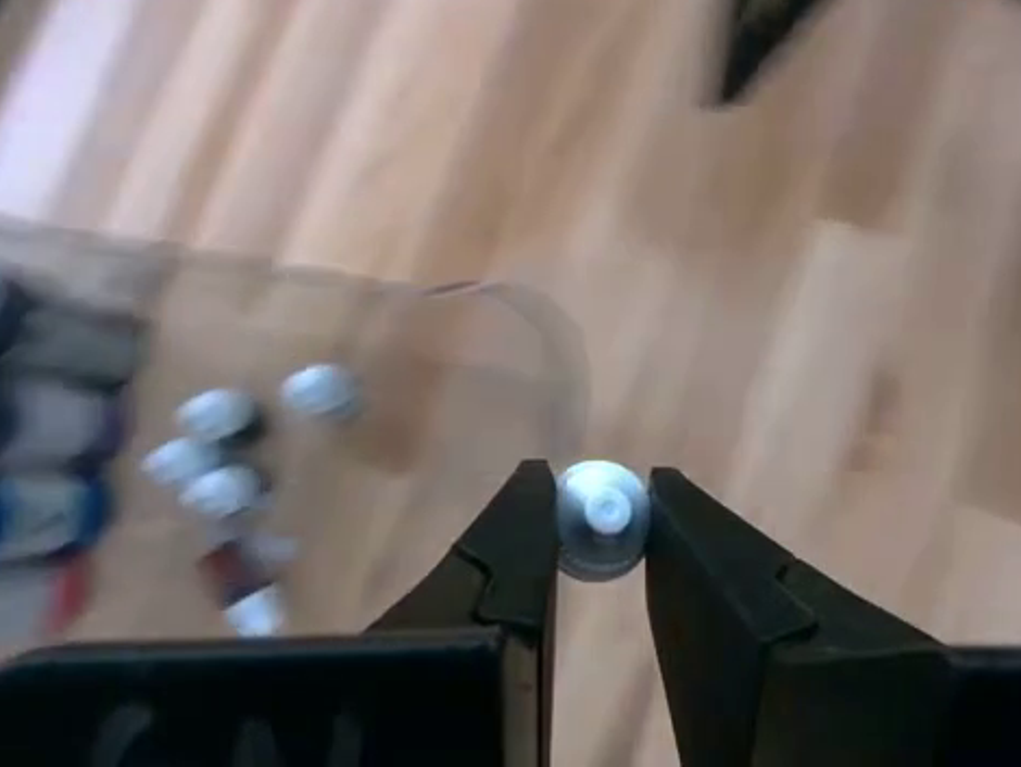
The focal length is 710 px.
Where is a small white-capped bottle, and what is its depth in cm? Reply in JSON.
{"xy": [604, 498], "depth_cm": 10.1}
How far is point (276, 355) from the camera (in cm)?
31.6
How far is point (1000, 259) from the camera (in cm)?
31.4
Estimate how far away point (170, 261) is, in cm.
32.4
